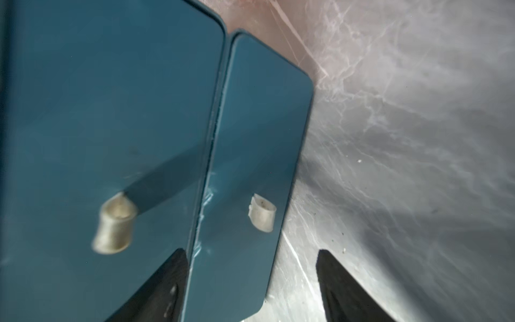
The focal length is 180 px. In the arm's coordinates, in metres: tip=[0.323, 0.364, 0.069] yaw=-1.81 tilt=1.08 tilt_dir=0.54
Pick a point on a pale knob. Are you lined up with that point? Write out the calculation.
Pale knob: at (262, 213)
Where the gripper would land if lowered straight down: (315, 246)
Error right in the image ≈ -0.003 m
Error up in the image ≈ 0.022 m
Image right, in the arm's axes = (cos(yaw), sin(yaw)) = (cos(-1.81), sin(-1.81)) = (-0.237, -0.972)
Image up, in the arm's axes = (-sin(yaw), cos(yaw)) = (0.972, -0.237)
Move = error right × image right + error up × image up = -0.003 × (-0.237, -0.972) + 0.022 × (0.972, -0.237) = (0.022, -0.002) m
New position = tip + move = (0.323, 0.364) + (0.022, -0.002) = (0.345, 0.362) m
Distance to move = √(0.022² + (-0.002)²) = 0.022 m
Lined up (within 0.02 m)? 0.022 ≥ 0.02, so no
